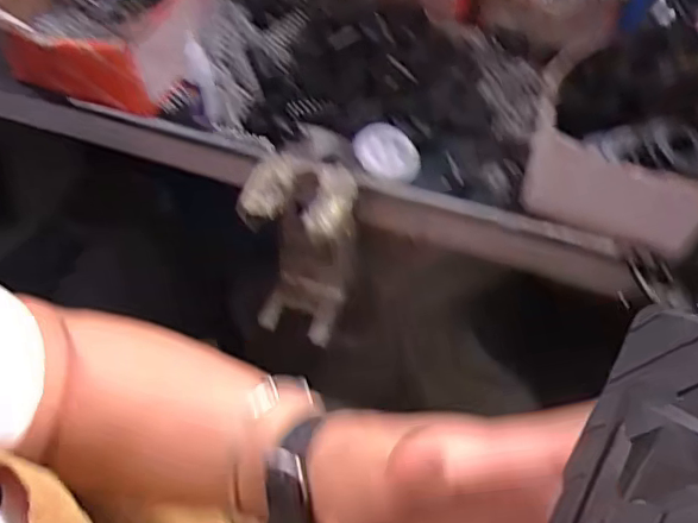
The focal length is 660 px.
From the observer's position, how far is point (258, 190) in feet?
1.627

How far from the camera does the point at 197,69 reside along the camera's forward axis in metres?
0.552

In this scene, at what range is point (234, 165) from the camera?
0.594m

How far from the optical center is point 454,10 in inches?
24.91

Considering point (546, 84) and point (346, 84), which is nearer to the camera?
point (546, 84)

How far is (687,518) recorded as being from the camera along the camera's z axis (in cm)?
14.4

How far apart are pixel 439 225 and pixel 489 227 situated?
0.042 meters

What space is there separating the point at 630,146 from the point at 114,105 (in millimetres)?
430

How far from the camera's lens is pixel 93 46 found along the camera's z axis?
0.534 m

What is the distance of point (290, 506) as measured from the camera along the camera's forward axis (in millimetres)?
284

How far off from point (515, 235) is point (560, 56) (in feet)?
0.488

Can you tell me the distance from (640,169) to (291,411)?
0.299 metres

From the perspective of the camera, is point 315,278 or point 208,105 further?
point 315,278

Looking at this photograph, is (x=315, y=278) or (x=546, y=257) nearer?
(x=546, y=257)

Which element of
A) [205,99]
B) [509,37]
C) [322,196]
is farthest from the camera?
[509,37]

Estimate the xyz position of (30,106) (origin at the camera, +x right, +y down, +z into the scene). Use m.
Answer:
(-0.302, -0.147, 0.630)

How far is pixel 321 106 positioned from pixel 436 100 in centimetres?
10.4

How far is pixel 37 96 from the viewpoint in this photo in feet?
2.016

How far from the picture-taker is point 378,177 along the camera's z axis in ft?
1.742

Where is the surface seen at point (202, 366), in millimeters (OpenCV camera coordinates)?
(-79, 57, 356)

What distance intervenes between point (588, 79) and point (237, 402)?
0.374 metres

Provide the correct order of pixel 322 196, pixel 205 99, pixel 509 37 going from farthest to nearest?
pixel 509 37 > pixel 205 99 > pixel 322 196

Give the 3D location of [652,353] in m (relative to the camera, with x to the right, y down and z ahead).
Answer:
(0.080, 0.024, 0.173)
